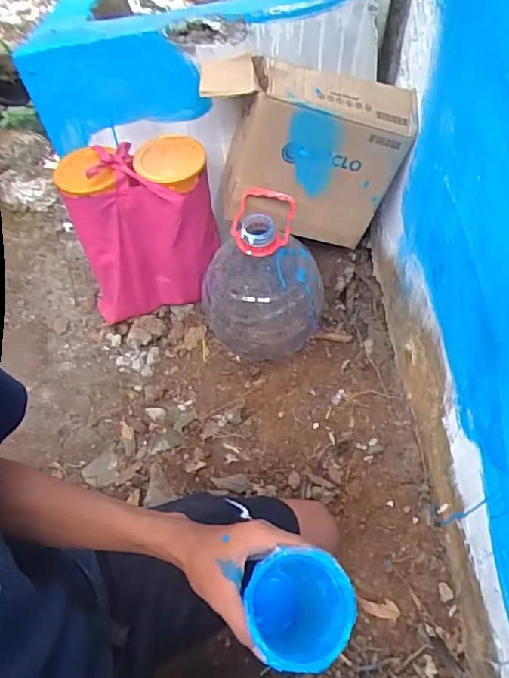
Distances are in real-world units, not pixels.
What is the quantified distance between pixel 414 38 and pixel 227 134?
14.74 inches

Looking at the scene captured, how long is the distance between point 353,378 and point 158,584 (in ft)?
1.73

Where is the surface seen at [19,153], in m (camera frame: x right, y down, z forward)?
(-0.744, -0.586, 1.665)

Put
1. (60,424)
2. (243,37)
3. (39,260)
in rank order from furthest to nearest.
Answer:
(39,260) > (60,424) > (243,37)

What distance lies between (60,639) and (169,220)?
697 millimetres

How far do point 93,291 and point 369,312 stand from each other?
0.64m

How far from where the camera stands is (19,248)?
4.315ft

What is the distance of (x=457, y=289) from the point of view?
77.6 cm

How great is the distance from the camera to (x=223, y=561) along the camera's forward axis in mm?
479

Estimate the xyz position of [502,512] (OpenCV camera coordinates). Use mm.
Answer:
(311, 217, 660)

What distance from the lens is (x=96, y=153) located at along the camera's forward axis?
3.225 ft

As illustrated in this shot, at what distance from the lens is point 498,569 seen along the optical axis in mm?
671

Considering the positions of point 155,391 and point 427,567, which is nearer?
point 427,567

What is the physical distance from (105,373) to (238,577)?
72.9cm

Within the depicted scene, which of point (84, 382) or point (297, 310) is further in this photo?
point (84, 382)

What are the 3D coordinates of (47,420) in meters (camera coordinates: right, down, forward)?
(-0.417, 0.163, 1.059)

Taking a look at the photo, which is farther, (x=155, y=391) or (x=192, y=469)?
(x=155, y=391)

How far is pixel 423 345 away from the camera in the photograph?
35.64 inches

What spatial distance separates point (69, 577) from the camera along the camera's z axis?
1.836 ft

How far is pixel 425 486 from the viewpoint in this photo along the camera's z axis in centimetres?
86.4

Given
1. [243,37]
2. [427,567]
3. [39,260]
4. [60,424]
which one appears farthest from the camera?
[39,260]

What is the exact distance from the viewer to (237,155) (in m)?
0.97

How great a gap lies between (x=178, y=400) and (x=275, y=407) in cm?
20.4
